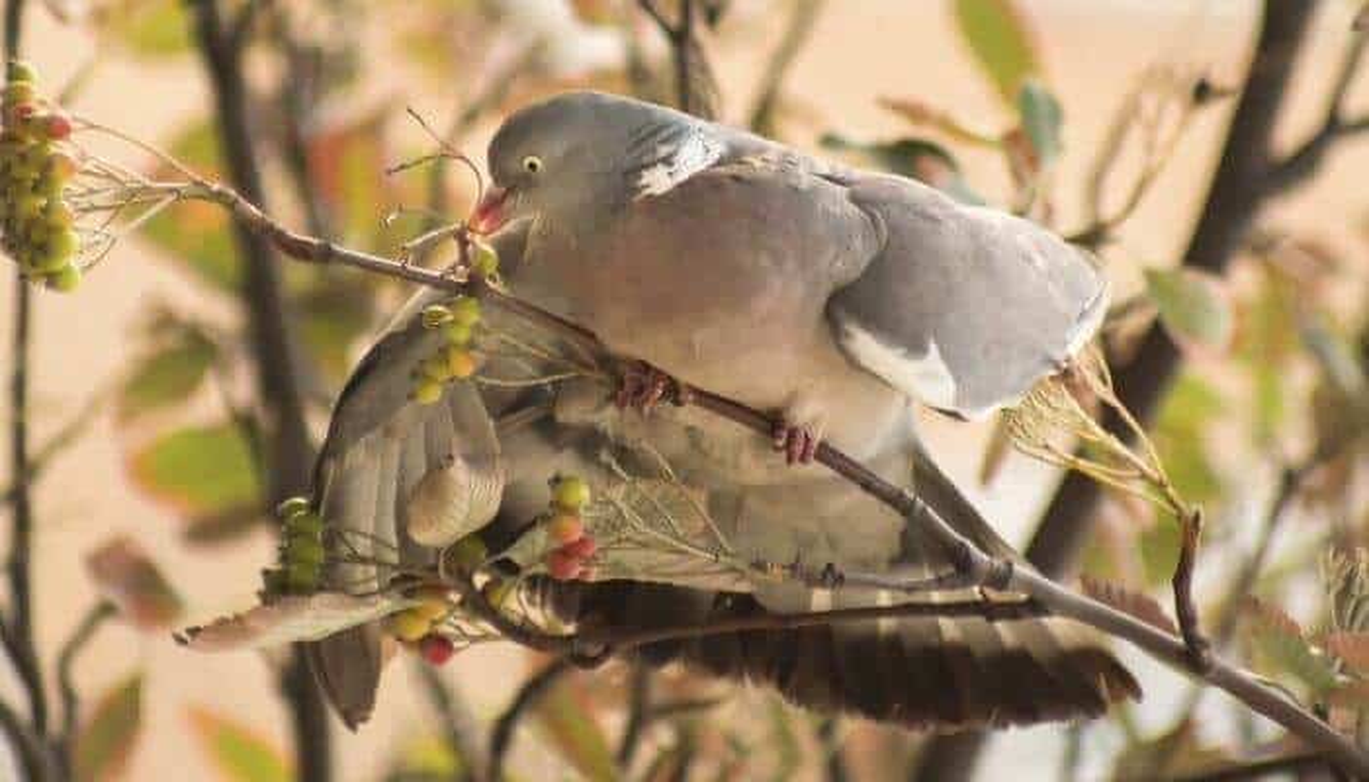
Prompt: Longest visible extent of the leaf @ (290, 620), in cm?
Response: 8.8 centimeters

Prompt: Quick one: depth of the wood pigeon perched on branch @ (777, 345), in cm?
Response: 121.2 centimeters

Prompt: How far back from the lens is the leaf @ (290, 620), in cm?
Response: 104.8 centimeters

